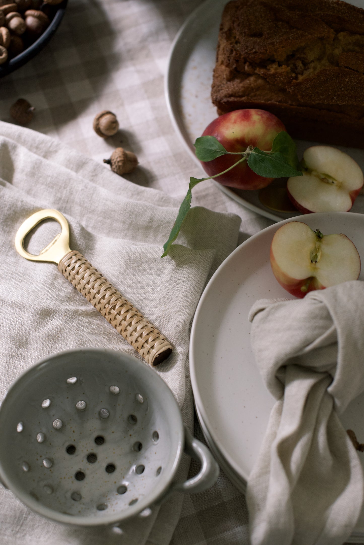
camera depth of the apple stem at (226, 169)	0.45 m
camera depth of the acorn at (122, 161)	0.50 m
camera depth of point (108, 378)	0.38 m
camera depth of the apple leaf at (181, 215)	0.43 m
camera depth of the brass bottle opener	0.43 m
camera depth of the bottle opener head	0.45 m
